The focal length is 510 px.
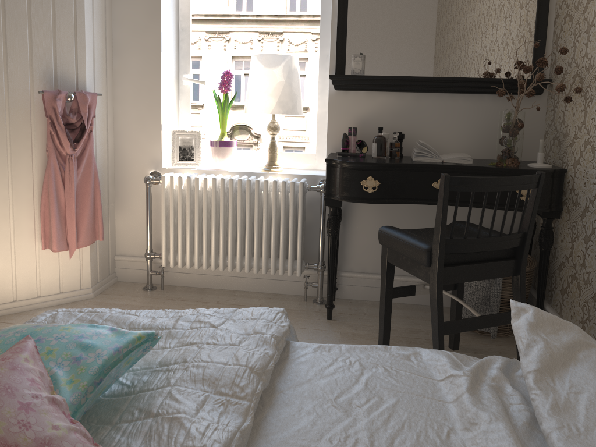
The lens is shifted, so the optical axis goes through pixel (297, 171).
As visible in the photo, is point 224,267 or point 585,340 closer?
point 585,340

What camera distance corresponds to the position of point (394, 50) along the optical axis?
107 inches

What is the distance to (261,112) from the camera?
2772 millimetres

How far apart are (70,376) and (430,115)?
225 centimetres

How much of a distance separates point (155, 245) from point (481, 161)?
6.19 ft

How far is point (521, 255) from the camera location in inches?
76.8

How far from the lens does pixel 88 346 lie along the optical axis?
94 cm

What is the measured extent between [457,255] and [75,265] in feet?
6.51

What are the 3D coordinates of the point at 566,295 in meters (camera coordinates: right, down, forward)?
(1.19, 0.55, 2.28)

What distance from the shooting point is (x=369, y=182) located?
94.0 inches

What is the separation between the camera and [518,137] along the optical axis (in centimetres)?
243

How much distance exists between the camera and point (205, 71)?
3.12 meters

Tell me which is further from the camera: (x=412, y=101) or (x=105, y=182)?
(x=105, y=182)

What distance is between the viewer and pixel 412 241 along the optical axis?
1915mm

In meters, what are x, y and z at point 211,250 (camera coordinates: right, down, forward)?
(-0.47, 0.43, 2.82)

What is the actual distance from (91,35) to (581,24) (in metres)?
2.37

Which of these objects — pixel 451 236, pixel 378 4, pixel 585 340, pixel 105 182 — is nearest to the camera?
pixel 585 340

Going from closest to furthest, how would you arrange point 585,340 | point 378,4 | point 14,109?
point 585,340 < point 14,109 < point 378,4

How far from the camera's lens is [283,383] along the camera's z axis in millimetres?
1096

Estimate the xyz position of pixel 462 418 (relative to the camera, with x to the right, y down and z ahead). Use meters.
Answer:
(0.31, 0.46, 0.97)

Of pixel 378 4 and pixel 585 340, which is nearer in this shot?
pixel 585 340

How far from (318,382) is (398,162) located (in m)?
1.46

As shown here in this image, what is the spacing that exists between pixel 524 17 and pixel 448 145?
2.44 feet
